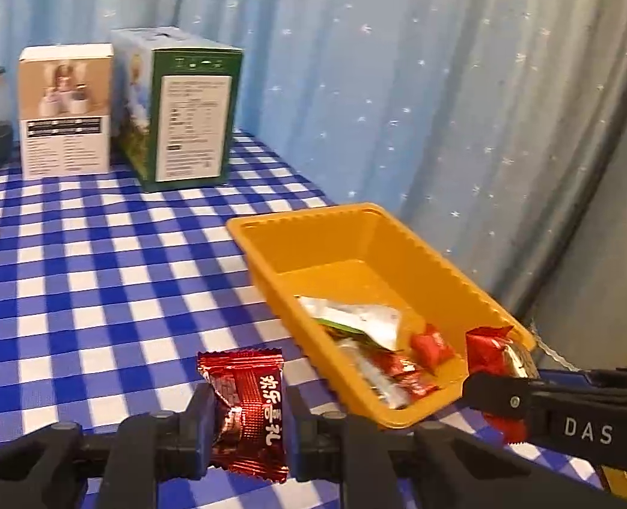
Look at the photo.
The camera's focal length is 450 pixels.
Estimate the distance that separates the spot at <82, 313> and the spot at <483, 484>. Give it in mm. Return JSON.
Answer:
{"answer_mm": 392}
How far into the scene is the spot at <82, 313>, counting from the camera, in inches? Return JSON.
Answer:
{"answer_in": 14.7}
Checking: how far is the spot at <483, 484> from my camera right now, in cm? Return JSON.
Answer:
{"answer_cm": 6.8}
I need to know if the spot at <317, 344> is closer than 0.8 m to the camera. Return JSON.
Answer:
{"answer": true}
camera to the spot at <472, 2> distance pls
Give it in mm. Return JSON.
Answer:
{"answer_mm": 886}
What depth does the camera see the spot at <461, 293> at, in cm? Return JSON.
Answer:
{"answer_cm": 45.9}
